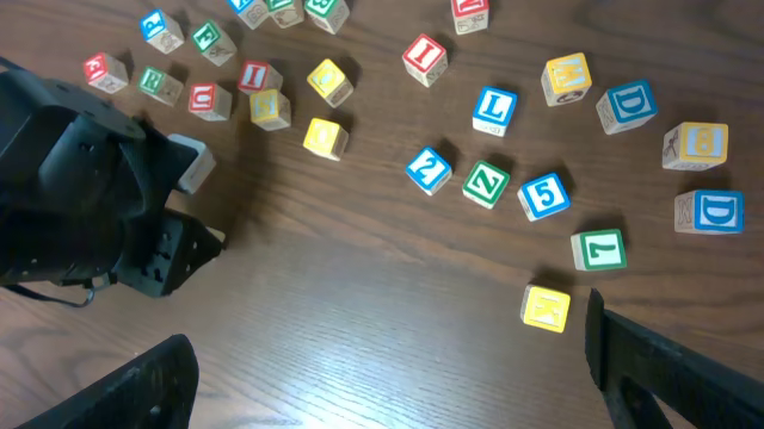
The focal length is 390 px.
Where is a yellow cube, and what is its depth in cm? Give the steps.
Pixel: (544, 302)
Edges: (540, 327), (549, 290)
Span in pixels = sqrt((549 - 540)^2 + (327 - 290)^2) = 38 px
Real span: about 3.0 cm
Distance from the camera = focal length * real span / span in pixels = 390 * 3.0 / 38 = 30.8 cm
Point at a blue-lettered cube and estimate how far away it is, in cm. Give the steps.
Pixel: (627, 107)
Edges: (619, 86), (633, 127)
Span in pixels = sqrt((633 - 619)^2 + (127 - 86)^2) = 43 px
Real span: about 3.6 cm
Distance from the camera = focal length * real span / span in pixels = 390 * 3.6 / 43 = 32.7 cm
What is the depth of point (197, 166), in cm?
32.6
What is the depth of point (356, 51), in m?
0.402
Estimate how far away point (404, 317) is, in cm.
36.0
